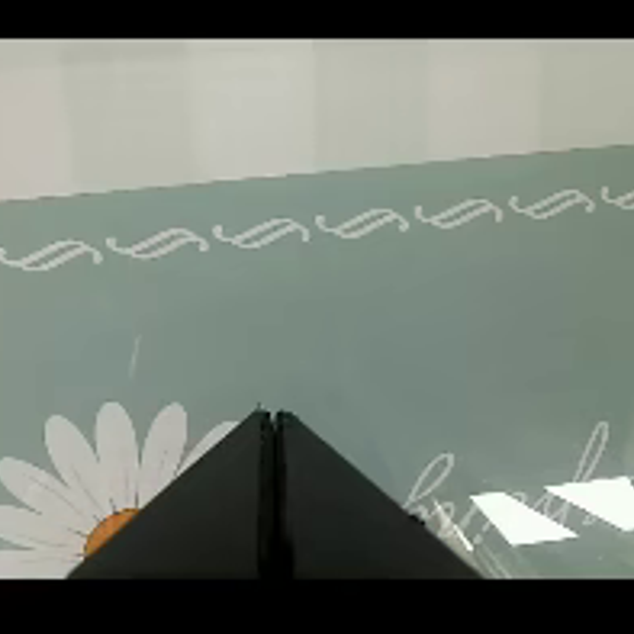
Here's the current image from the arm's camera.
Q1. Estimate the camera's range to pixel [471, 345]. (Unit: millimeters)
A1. 284 millimeters

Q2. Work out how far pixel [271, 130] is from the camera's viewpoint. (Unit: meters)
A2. 0.250 meters

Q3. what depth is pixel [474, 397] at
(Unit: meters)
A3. 0.289 meters

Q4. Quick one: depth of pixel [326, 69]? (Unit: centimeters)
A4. 24.9 centimeters

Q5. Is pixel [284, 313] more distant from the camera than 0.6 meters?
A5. no

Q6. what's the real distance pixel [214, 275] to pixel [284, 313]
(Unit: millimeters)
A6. 28 millimeters

